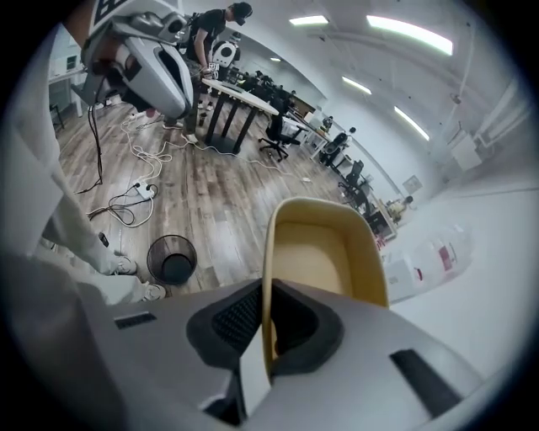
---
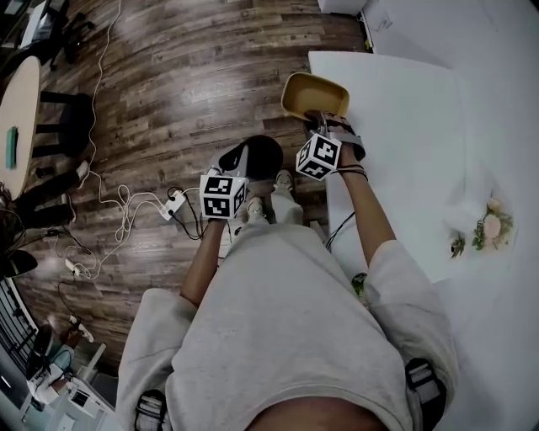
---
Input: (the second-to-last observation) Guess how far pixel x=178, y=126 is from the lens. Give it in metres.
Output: approximately 1.35 m
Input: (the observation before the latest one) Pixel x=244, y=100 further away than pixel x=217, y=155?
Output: nope
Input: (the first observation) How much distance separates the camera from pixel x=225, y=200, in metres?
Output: approximately 1.16 m
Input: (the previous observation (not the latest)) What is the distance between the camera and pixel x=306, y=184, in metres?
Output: approximately 2.34 m
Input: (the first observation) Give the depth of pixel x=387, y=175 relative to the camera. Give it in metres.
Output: approximately 3.39 m
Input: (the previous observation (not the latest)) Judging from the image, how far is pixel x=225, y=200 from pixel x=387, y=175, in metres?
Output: approximately 5.13 m
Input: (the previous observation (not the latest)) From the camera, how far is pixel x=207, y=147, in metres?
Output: approximately 1.43 m
